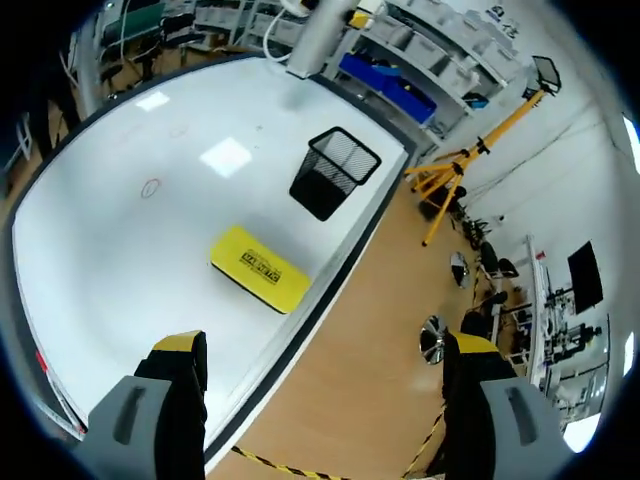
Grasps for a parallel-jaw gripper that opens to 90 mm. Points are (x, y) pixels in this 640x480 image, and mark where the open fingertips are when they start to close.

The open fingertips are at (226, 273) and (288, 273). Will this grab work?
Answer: No

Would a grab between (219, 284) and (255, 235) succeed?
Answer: Yes

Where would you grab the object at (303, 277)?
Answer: [[240, 299], [274, 250]]

